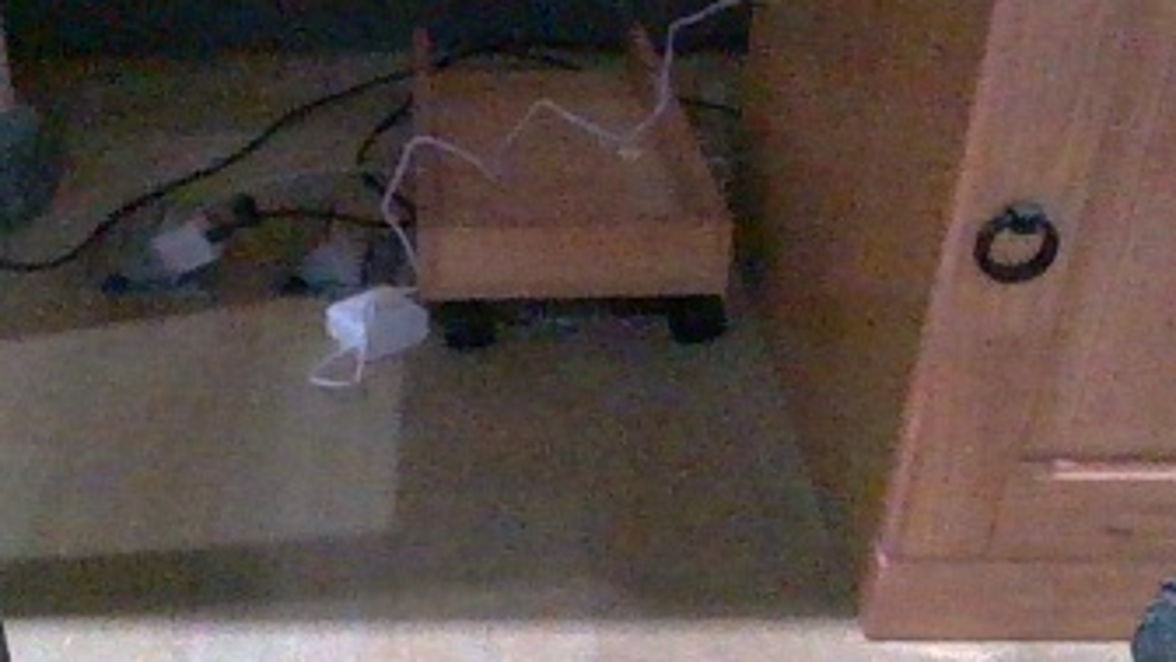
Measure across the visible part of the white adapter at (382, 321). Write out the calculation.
Physical size: about 8.1 cm
Edge pixels: (330, 339), (423, 308)
Size in the image = sqrt((423 - 330)^2 + (339 - 308)^2) = 98 px
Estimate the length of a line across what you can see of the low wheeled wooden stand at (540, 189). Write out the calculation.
Physical size: about 25.6 cm
Edge pixels: (414, 193), (711, 184)
Size in the image = sqrt((711 - 414)^2 + (193 - 184)^2) = 297 px
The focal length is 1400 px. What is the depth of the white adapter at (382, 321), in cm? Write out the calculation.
Depth = focal length * physical size / size in the image = 1400 * 8.1 / 98 = 115.7 cm
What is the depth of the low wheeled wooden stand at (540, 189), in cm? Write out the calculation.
Depth = focal length * physical size / size in the image = 1400 * 25.6 / 297 = 120.7 cm
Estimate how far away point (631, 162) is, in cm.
126.4
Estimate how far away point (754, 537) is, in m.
0.952
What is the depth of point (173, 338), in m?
1.176
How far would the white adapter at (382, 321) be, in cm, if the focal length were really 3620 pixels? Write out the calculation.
Depth = focal length * physical size / size in the image = 3620 * 8.1 / 98 = 299.2 cm
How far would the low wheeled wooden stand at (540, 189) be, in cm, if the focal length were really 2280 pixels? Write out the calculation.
Depth = focal length * physical size / size in the image = 2280 * 25.6 / 297 = 196.5 cm
